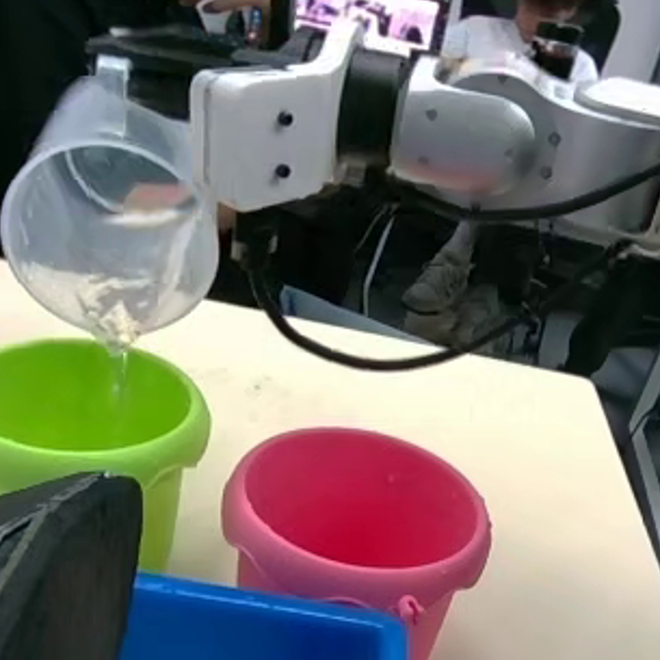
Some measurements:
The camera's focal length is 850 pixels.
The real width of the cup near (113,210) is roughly 8.0 centimetres.
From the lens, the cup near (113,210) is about 34.4 centimetres away.
